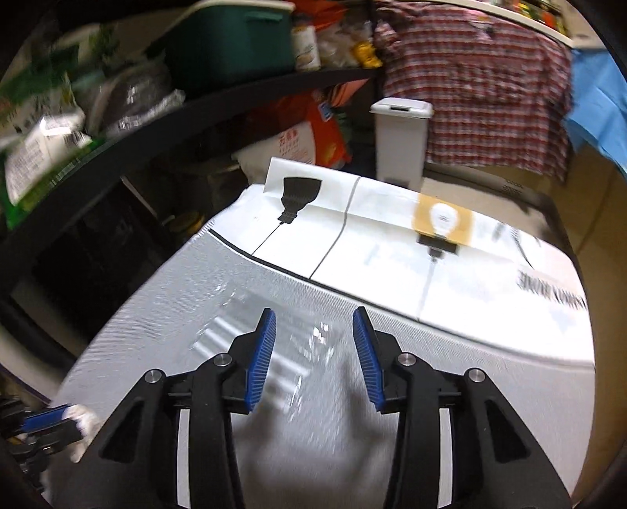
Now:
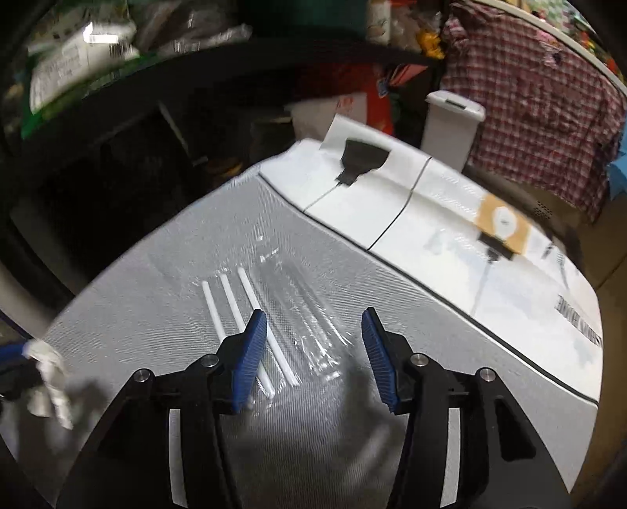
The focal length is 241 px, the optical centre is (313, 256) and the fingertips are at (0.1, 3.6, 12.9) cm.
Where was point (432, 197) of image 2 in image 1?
[365, 215]
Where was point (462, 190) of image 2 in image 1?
[395, 200]
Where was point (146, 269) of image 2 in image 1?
[131, 327]
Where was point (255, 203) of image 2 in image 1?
[210, 256]
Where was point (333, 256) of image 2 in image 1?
[279, 290]
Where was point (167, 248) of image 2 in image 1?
[145, 307]
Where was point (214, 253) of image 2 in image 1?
[183, 306]
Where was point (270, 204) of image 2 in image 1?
[223, 255]
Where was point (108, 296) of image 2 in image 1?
[104, 354]
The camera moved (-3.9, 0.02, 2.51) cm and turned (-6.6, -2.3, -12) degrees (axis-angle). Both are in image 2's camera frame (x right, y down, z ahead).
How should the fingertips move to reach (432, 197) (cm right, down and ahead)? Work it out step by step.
Match in image 1: (365, 215)
Lens distortion: too large to triangulate
Depth by eye ≈ 20.2 cm
Right of the camera ≈ 11.2 cm
Down from the camera ≈ -5.5 cm
Offset = (right, down, depth) - fingertips = (11.2, -5.5, 20.2) - (0.1, 3.6, 12.9) = (11.1, -9.1, 7.3) cm
Between the fingers? no
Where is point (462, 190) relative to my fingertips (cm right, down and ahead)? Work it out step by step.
Match in image 1: (395, 200)
Lens distortion: too large to triangulate
Depth by eye ≈ 19.4 cm
Right of the camera ≈ 14.4 cm
Down from the camera ≈ -6.4 cm
Offset = (right, down, depth) - fingertips = (14.4, -6.4, 19.4) - (0.1, 3.6, 12.9) = (14.3, -10.0, 6.5) cm
Between the fingers? no
